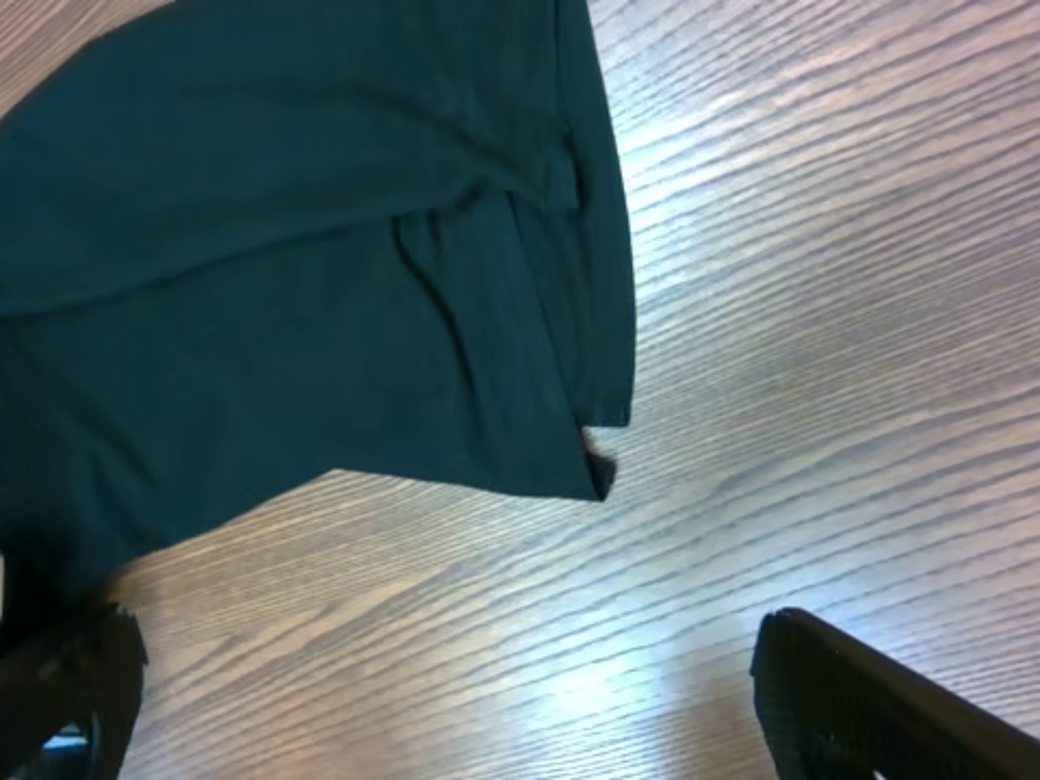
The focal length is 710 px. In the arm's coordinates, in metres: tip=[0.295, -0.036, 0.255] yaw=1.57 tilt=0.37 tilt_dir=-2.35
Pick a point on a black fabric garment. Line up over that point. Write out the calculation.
Black fabric garment: pixel (258, 274)
Going straight down, the gripper lands at: (594, 371)
Offset right in the picture ~ -0.184 m
Offset up in the picture ~ 0.046 m
Picture right, in the arm's axes = (cos(yaw), sin(yaw)) = (cos(1.57), sin(1.57)) = (0.001, 1.000)
Picture up, in the arm's axes = (-sin(yaw), cos(yaw)) = (-1.000, 0.001)
Move = offset right * picture right + offset up * picture up = -0.184 * (0.001, 1.000) + 0.046 * (-1.000, 0.001) = (-0.046, -0.184) m
New position = tip + move = (0.295, -0.036) + (-0.046, -0.184) = (0.249, -0.220) m
Length of the move = sqrt((-0.046)**2 + (-0.184)**2) = 0.190 m
Lined up to begin with (within 0.02 m)? 0.190 >= 0.02, so no
